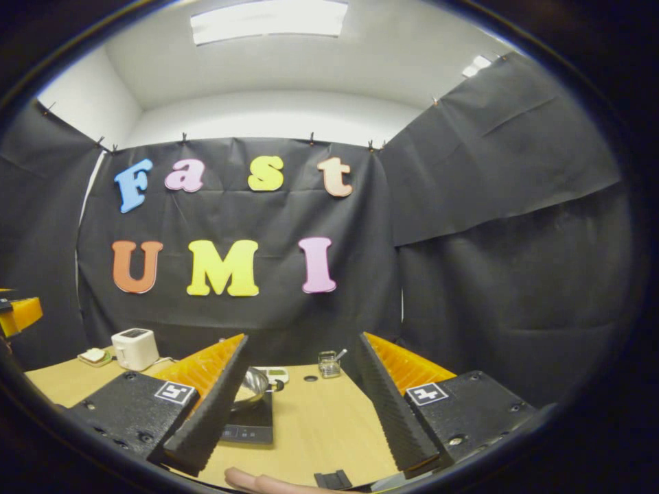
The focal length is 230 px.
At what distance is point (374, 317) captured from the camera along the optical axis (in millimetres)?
1056

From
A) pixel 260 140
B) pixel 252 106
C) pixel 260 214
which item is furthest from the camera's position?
pixel 252 106

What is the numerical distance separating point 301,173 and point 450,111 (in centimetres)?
95.1

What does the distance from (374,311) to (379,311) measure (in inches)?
1.20

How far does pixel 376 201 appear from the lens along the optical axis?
1.26 m

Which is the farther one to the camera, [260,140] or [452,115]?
[260,140]

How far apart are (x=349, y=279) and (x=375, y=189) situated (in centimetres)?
64.0

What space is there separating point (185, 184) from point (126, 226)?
45.5 cm

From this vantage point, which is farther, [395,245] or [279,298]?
[395,245]

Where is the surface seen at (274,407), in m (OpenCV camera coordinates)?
(-0.139, 0.530, 0.460)

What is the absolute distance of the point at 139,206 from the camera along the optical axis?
0.88 meters

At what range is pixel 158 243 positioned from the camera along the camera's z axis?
2.879 ft

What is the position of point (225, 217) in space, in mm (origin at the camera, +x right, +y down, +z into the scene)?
(-540, -178, 1053)

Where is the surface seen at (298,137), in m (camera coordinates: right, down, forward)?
(-0.195, -0.870, 1.356)

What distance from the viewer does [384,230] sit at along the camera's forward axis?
1204mm

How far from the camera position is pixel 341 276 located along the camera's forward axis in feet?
3.60

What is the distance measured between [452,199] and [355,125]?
4.591 ft

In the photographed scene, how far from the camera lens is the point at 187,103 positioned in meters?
1.37

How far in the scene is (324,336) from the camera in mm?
990

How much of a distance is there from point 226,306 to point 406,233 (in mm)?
982

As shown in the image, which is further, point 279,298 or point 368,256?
point 368,256

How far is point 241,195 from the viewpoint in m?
1.12

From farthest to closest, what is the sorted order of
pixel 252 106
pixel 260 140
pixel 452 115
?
pixel 252 106, pixel 260 140, pixel 452 115
